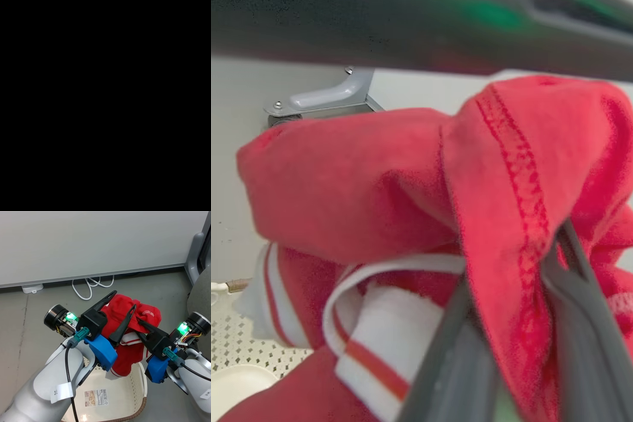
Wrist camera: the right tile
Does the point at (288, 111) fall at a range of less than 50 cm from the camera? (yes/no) No.
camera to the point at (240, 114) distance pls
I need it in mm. Roughly 892 mm.
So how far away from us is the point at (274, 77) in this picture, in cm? Roughly 101 cm.
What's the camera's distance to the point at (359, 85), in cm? Roughly 91 cm.
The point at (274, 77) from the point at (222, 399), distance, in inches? Roughly 28 in.
